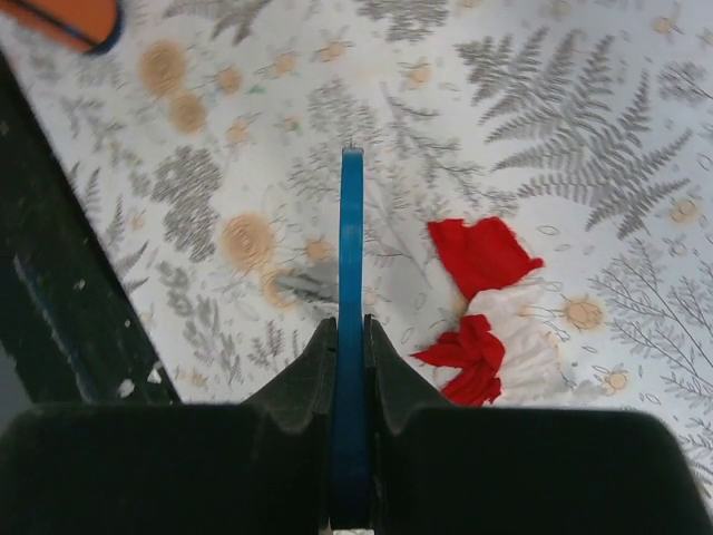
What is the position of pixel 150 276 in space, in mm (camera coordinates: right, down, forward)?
(-157, 4, 333)

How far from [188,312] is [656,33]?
352 millimetres

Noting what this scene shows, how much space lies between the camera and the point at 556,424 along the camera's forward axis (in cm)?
3.4

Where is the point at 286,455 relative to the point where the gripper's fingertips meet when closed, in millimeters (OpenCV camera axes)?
(-6, 0, -104)

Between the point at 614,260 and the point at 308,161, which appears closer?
the point at 614,260

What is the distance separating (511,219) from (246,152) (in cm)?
18.7

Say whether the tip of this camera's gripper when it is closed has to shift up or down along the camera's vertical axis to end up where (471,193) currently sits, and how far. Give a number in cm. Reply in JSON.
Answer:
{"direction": "up", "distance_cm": 6.9}

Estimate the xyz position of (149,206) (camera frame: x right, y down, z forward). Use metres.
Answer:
(-0.157, -0.050, 0.330)

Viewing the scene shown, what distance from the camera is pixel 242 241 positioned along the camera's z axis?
0.315 meters

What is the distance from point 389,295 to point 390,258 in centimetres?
2.5

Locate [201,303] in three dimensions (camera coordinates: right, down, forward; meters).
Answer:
(-0.116, 0.023, 0.324)

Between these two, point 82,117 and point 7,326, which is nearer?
point 82,117

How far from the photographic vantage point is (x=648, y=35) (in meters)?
0.252

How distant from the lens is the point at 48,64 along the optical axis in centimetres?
34.5

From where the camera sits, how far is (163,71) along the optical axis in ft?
1.060

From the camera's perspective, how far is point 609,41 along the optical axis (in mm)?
257

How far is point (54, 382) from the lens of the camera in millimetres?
357

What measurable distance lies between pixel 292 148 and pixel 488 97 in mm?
133

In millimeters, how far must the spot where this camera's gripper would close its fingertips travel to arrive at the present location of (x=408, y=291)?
145

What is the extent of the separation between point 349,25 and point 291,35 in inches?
1.62

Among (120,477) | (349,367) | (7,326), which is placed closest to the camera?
(120,477)

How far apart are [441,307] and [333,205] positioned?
0.326 feet

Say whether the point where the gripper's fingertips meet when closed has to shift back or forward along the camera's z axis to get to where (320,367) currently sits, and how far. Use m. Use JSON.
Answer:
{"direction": "back", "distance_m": 0.051}

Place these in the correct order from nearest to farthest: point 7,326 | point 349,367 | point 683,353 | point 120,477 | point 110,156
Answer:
point 120,477
point 349,367
point 683,353
point 110,156
point 7,326

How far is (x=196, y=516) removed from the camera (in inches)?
1.16

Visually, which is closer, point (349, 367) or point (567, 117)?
point (349, 367)

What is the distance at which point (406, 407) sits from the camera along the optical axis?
7.7cm
